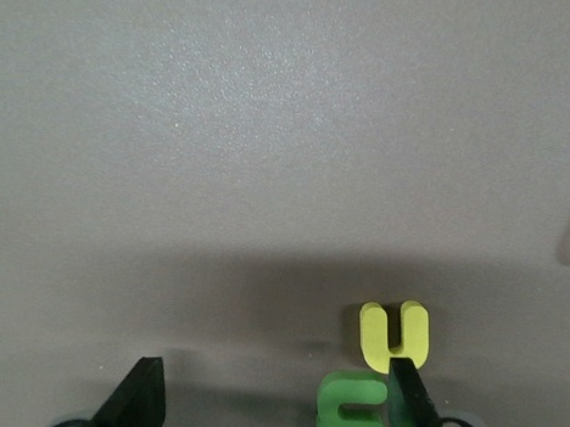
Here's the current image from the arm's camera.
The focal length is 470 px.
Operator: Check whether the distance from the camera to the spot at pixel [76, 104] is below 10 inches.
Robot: yes
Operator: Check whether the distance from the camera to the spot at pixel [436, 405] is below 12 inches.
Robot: yes
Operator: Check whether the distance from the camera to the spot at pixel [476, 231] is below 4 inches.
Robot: no
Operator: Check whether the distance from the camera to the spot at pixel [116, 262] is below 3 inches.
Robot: no
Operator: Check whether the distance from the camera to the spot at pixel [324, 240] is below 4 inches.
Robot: no
